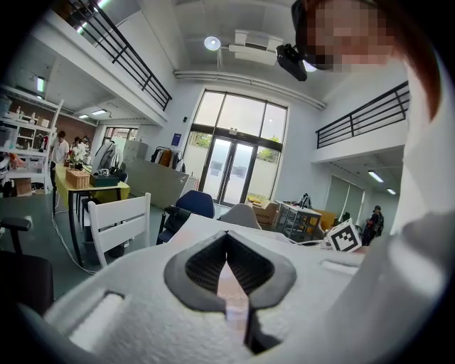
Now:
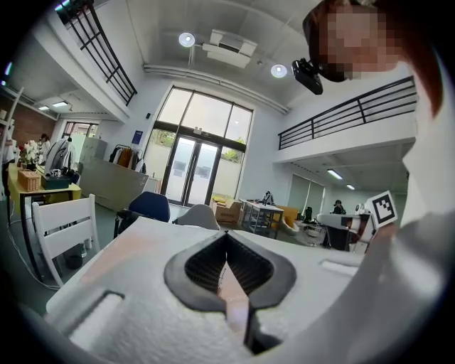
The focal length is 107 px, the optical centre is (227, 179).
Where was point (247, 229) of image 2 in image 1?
[281, 231]
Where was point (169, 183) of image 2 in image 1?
[206, 182]
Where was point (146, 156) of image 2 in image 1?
[184, 157]
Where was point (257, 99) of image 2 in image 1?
[291, 95]
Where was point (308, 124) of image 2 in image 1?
[347, 120]
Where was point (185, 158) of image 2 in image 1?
[222, 158]
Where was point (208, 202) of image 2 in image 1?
[243, 201]
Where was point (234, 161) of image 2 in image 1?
[268, 160]
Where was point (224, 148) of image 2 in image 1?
[259, 147]
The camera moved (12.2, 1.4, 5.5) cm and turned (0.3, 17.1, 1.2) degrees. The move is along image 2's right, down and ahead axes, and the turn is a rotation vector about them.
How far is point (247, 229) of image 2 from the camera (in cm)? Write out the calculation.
In image 1: (281, 231)
Lens distortion: too large to triangulate
Depth ≈ 270.2 cm
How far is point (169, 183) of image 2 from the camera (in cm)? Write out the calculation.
In image 1: (206, 182)
Lens distortion: small
With the camera's turn undone = (206, 182) rotated by (-0.3, -17.1, -1.2) degrees = (170, 184)
Parallax in x = 170 − 169 = 1 px, too small to triangulate
Depth ≈ 344.0 cm
